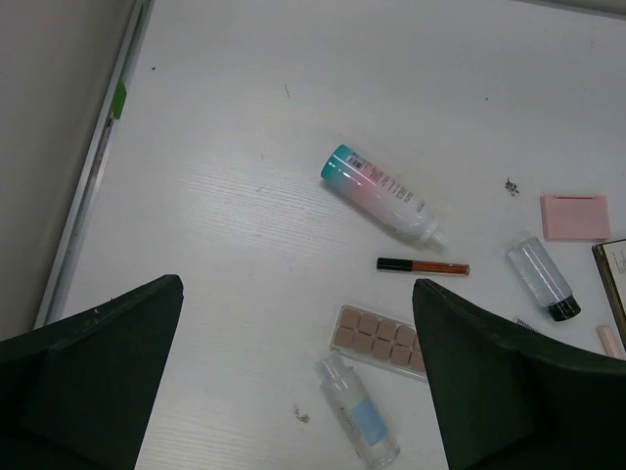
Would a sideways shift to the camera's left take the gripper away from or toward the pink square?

away from

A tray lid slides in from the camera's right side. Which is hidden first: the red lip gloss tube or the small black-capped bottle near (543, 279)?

the small black-capped bottle

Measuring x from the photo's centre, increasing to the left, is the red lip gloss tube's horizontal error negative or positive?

negative

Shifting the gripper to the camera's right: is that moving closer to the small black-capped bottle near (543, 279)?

yes

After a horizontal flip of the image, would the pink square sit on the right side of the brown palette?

no

